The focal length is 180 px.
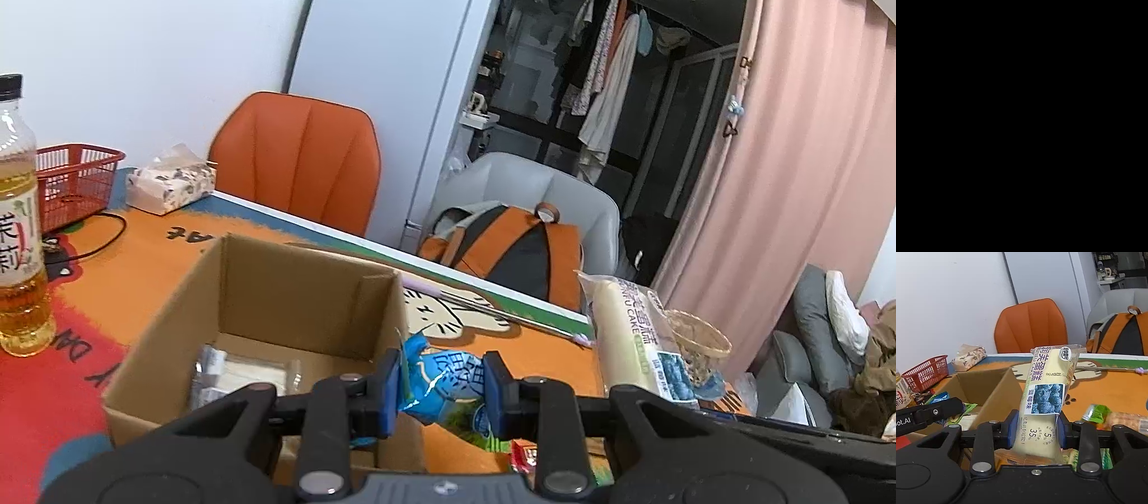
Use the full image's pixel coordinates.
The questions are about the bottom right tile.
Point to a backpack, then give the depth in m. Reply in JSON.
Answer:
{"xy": [1127, 332], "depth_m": 0.667}

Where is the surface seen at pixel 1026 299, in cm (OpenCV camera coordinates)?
(2.6, -56.0, 123.5)

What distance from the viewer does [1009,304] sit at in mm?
1275

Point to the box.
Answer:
(991, 389)

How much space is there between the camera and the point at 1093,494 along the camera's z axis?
0.044 metres

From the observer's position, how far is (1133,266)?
2.211m

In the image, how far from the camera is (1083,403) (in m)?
0.369

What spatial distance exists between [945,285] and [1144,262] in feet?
9.833

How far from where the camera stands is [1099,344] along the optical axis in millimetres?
746

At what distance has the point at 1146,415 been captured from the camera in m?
0.274

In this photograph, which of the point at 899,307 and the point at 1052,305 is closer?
the point at 899,307

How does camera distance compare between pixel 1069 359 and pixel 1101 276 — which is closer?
pixel 1069 359

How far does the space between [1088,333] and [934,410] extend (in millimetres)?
885

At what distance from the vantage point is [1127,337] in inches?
26.03

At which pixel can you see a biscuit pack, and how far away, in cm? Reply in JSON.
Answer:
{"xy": [1129, 420], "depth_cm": 25.5}

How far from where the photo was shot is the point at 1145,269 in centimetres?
206.4

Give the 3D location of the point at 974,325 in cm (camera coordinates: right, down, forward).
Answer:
(-29.2, -31.8, 107.1)

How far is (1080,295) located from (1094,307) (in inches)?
8.32

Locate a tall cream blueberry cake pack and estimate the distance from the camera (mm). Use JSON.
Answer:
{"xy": [1047, 389], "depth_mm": 139}

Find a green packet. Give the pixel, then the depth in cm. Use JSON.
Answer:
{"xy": [1097, 413], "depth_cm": 29.4}

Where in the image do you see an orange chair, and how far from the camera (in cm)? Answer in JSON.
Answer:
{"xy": [1031, 328], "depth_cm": 118.9}

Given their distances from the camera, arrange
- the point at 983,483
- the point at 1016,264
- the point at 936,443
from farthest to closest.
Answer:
the point at 1016,264 → the point at 936,443 → the point at 983,483

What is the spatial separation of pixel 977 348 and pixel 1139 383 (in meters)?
0.646
